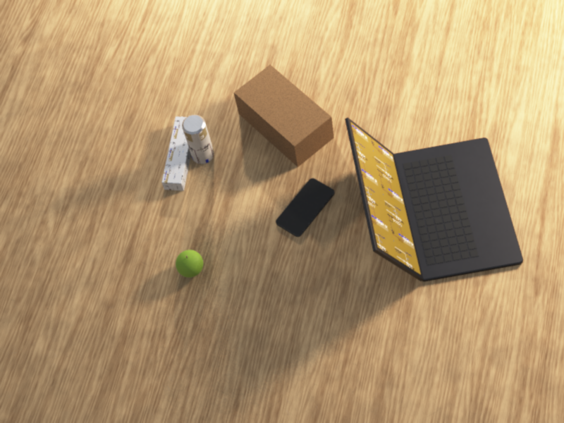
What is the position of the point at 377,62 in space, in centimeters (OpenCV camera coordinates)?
(23.2, -36.2, 259.4)

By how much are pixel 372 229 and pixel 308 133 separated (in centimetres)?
34.9

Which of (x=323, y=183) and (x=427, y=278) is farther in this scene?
(x=323, y=183)

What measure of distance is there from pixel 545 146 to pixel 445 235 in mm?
330

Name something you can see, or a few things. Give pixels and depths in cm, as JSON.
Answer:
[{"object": "box", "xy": [177, 158], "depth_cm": 247.6}, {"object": "laptop", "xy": [435, 206], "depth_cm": 236.5}]

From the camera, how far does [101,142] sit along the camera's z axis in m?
2.561

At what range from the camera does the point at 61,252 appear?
242.3 centimetres

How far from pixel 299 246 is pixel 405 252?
24.8cm

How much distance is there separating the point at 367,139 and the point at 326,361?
19.44 inches

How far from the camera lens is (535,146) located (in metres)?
2.430

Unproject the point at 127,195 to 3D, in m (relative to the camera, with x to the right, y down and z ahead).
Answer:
(-0.357, -0.037, 2.479)

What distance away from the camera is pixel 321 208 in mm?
2399

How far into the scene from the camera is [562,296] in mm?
2242

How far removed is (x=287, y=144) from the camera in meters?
2.419

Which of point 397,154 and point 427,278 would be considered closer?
point 427,278

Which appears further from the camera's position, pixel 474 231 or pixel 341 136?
pixel 341 136

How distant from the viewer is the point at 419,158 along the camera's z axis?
7.981 feet

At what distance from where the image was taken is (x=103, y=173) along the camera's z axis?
8.260 feet
